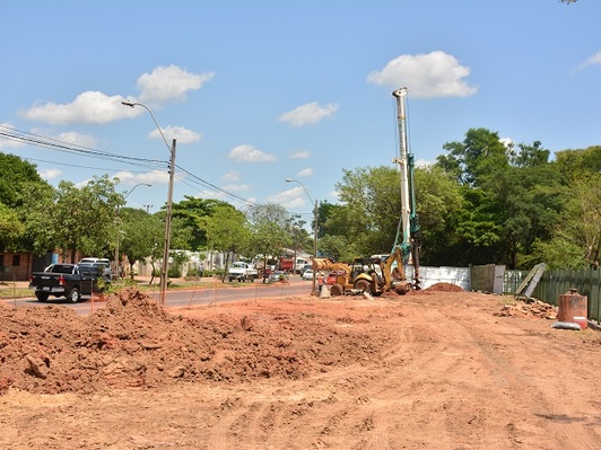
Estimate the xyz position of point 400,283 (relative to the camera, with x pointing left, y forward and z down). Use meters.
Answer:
(-6.55, 42.41, 3.85)

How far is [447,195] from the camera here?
217ft

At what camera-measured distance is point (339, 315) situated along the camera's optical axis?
26.5 m

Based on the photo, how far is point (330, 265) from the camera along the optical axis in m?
42.5

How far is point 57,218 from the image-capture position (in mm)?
40719

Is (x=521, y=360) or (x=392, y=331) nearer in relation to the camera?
(x=521, y=360)

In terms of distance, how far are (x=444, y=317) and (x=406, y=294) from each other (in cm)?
1502

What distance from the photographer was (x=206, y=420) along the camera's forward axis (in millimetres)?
8867

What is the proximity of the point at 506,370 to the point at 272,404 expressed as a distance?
6.13 metres

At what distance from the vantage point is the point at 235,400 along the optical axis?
32.9 ft

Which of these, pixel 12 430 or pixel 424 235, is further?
pixel 424 235

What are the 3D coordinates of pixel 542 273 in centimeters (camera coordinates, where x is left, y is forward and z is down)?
(-1346, 3597, 270)

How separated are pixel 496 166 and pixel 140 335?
72509 millimetres

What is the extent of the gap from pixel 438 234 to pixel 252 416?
206ft

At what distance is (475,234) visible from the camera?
213ft

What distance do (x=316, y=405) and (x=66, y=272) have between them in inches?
973

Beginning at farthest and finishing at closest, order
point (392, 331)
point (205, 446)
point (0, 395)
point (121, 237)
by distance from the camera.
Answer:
point (121, 237), point (392, 331), point (0, 395), point (205, 446)

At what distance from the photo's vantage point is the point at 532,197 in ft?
202

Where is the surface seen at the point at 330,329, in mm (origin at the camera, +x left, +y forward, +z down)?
(-875, 18906, 3069)

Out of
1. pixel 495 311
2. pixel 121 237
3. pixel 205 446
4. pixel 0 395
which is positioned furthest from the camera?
pixel 121 237

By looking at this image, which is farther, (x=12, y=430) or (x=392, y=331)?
(x=392, y=331)

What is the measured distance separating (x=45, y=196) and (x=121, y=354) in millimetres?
34982

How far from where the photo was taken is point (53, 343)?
1220 cm
